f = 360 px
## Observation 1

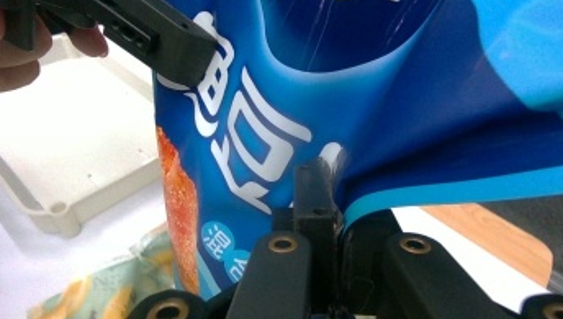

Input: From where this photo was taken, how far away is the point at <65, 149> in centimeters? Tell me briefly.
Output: Depth: 42.7cm.
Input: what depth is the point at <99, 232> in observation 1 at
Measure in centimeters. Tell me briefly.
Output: Around 34.9cm.
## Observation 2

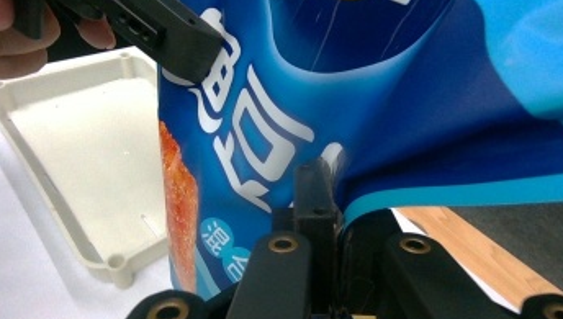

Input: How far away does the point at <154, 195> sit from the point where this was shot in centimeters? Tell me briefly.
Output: Estimated at 40.4cm.
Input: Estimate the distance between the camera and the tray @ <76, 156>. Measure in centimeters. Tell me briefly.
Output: Around 43.3cm.
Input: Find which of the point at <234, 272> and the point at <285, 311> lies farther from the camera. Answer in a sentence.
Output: The point at <234, 272> is the more distant one.
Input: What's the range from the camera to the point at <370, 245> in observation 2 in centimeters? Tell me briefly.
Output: Around 7.8cm.
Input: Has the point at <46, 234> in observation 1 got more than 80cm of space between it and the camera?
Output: Nope.
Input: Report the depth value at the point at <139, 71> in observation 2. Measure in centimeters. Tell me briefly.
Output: Close to 55.8cm.
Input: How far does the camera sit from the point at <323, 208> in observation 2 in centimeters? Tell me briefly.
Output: 7.6cm, roughly.
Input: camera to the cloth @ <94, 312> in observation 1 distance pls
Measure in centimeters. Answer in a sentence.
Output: It's 22.6cm away.
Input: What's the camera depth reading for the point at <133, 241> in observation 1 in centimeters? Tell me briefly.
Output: 34.6cm from the camera.
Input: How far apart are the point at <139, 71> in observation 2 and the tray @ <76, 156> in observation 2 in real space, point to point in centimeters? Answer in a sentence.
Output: I get 18.4cm.
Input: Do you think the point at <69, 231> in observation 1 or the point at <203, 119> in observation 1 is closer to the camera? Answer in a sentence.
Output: The point at <203, 119> in observation 1 is the nearer one.
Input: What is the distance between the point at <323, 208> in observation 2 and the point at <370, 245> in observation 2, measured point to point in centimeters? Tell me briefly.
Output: Roughly 1.4cm.
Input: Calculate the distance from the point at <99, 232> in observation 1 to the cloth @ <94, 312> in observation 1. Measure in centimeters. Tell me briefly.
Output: Just about 13.8cm.
